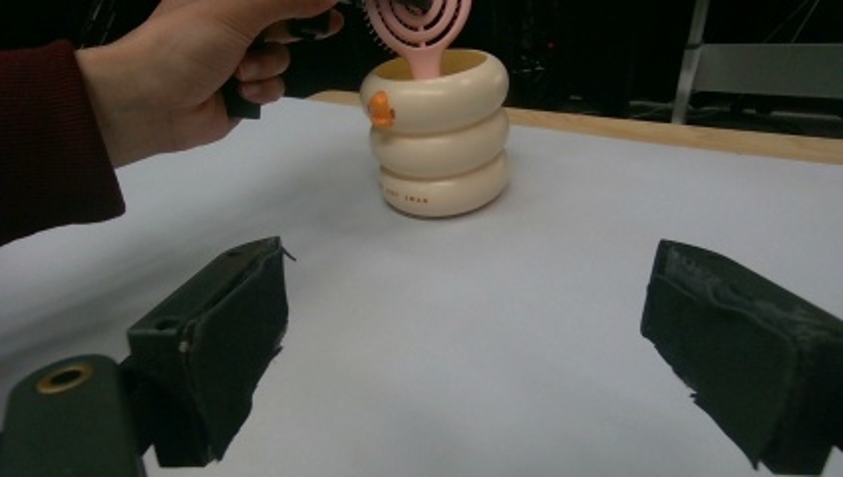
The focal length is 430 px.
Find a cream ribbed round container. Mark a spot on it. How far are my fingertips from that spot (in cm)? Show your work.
Where the fingertips would meet: at (455, 263), depth ≈ 11.2 cm
Cream ribbed round container: at (440, 124), depth ≈ 27.1 cm
Ahead = object depth − fingertip depth = 27.1 − 11.2 = 15.9 cm
Right of the fingertips ≈ 0.3 cm
Down from the fingertips ≈ -7.8 cm
Total distance = √(ahead² + right² + down²) = √(15.9² + 0.3² + (-7.8)²) = 17.7 cm
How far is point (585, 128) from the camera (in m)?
0.455
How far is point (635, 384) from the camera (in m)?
0.185
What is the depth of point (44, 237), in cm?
38.3
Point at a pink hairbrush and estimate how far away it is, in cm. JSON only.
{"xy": [416, 26], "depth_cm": 26.8}
